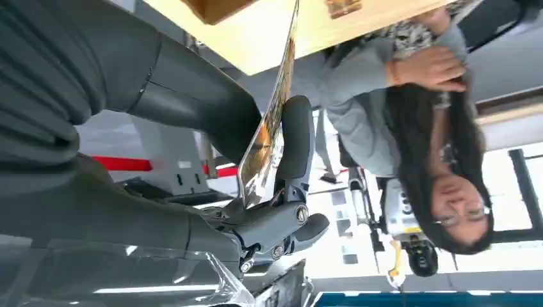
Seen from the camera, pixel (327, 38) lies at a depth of 55.9 cm.
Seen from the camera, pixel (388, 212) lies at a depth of 170.0 cm.
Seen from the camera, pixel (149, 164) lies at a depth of 110.8 cm.
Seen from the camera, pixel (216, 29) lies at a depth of 47.0 cm.
